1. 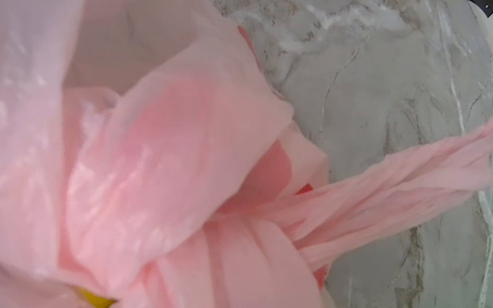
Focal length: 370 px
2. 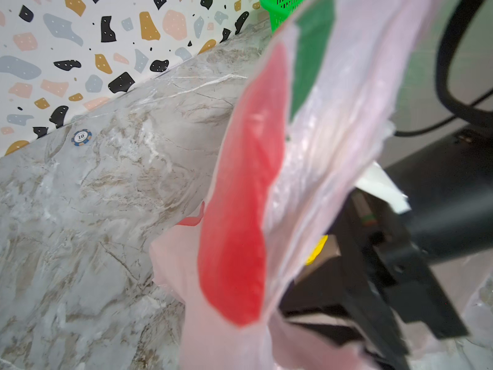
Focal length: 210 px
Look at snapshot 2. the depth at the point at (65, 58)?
About 38.7 cm from the camera.
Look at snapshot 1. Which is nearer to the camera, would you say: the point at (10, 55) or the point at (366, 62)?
The point at (10, 55) sits closer.
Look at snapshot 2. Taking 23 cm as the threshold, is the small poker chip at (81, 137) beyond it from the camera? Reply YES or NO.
YES.
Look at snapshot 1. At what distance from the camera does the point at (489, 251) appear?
I'd say 33.5 cm.
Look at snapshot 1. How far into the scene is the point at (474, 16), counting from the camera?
41.7 cm from the camera.
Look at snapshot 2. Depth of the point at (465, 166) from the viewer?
The depth is 10.6 cm.
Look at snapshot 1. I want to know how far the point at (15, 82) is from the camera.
About 6.2 cm from the camera.
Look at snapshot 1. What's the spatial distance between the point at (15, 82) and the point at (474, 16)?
46.6 cm or so.
